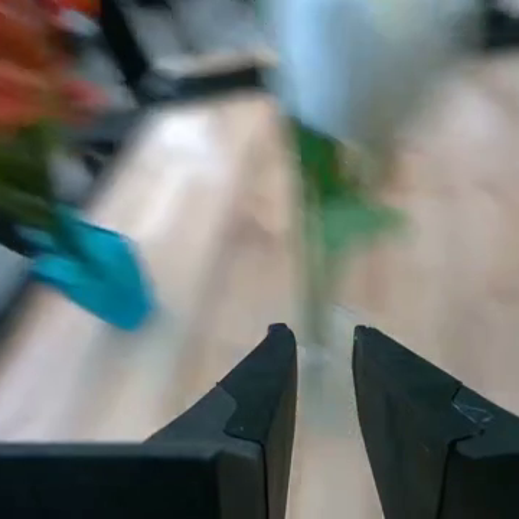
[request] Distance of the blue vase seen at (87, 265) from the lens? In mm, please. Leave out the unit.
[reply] 413
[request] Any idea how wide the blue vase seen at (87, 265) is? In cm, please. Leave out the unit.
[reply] 7.2
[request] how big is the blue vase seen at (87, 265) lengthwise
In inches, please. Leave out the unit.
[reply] 5.1
